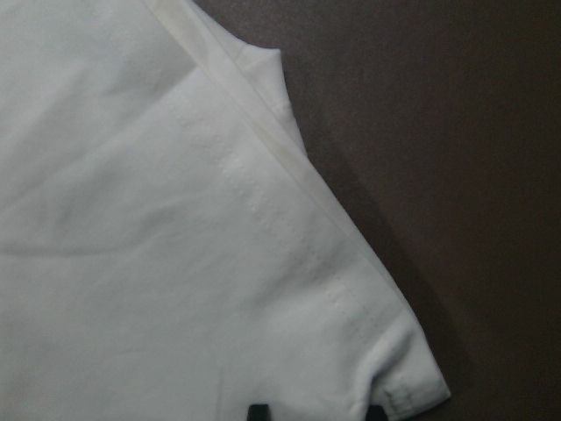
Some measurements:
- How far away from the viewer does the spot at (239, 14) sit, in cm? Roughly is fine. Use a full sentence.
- From the lens, the spot at (239, 14) is about 17 cm away.
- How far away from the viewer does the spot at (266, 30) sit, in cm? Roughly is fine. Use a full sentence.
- From the lens, the spot at (266, 30) is about 17 cm away.
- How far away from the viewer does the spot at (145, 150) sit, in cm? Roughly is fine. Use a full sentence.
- From the lens, the spot at (145, 150) is about 16 cm away.
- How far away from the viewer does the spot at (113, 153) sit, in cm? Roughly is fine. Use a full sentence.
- From the lens, the spot at (113, 153) is about 16 cm away.
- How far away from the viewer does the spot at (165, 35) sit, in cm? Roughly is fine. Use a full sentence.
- From the lens, the spot at (165, 35) is about 17 cm away.
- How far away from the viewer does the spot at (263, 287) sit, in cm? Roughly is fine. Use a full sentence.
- From the lens, the spot at (263, 287) is about 15 cm away.
